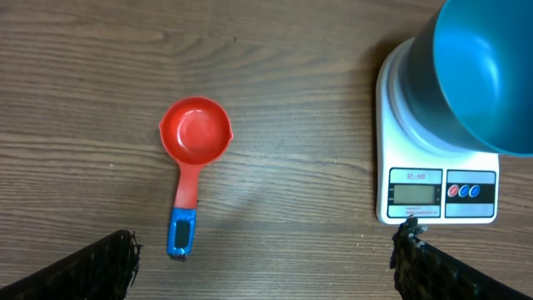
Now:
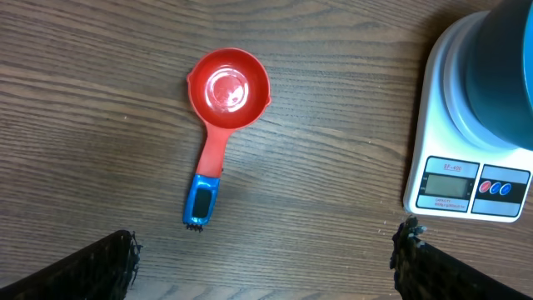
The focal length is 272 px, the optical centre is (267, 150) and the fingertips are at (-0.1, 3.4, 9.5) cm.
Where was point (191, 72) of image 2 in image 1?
[161, 120]
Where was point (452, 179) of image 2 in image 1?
[418, 187]
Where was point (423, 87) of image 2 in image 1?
[376, 107]
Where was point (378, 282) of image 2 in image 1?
[365, 297]
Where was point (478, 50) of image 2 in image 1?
[410, 70]
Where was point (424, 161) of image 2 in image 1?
[387, 173]
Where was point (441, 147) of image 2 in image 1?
[401, 158]
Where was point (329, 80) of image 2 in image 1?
[289, 111]
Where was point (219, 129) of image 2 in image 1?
[190, 166]
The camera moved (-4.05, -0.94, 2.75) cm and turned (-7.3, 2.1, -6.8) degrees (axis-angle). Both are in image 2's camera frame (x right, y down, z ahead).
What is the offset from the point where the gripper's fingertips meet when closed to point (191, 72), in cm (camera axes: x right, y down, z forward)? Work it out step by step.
Same point in image 1: (161, 120)
Lens distortion: small
Corrected for the turn = (161, 120) rotated by (7.3, -2.1, 6.8) degrees = (153, 70)
Disparity in x = 153 − 191 = -38 px
Pixels from centre = 153 − 267 = -114 px
Depth = (focal length × move right − pixels from centre × move ahead) / disparity = (272 × (-4.05) − (-114) × 2.75) / (-38) = (-1101.6 − (-313.5)) / (-38) = -788.1 / (-38) = 20.7 cm
Right of the camera = (x − centre x) × depth / focal length = (191 − 267) × 20.7 / 272 = -5.8 cm
Down from the camera = (y − centre y) × depth / focal length = (72 − 150) × 20.7 / 272 = -5.9 cm
Offset = (right, down, depth) − fingertips = (-5.8, -5.9, 20.7) − (-0.1, 3.4, 9.5) = (-5.7, -9.3, 11.2) cm
Between the fingers? no
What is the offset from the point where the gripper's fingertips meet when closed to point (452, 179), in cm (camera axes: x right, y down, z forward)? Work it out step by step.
Same point in image 1: (418, 187)
Lens distortion: small
Corrected for the turn = (418, 187) rotated by (7.3, -2.1, 6.8) degrees = (400, 168)
Disparity in x = 400 − 452 = -52 px
Pixels from centre = 400 − 267 = 133 px
Depth = (focal length × move right − pixels from centre × move ahead) / disparity = (272 × (-4.05) − 133 × 2.75) / (-52) = (-1101.6 − 365.75) / (-52) = -1467.35 / (-52) = 28.2 cm
Right of the camera ≈ 19.4 cm
Down from the camera ≈ 3.1 cm
Offset = (right, down, depth) − fingertips = (19.4, 3.1, 28.2) − (-0.1, 3.4, 9.5) = (19.5, -0.3, 18.7) cm
Between the fingers? no
